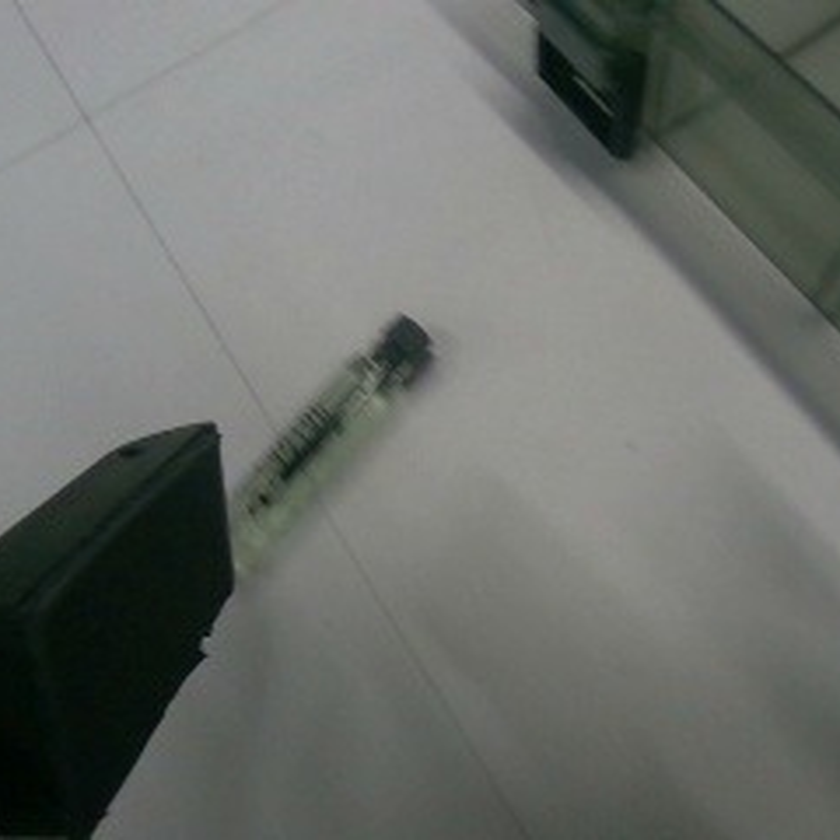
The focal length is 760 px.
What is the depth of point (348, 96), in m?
0.16
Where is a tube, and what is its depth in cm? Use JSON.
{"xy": [327, 428], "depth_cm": 13.0}
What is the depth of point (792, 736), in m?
0.11
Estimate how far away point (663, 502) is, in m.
0.13
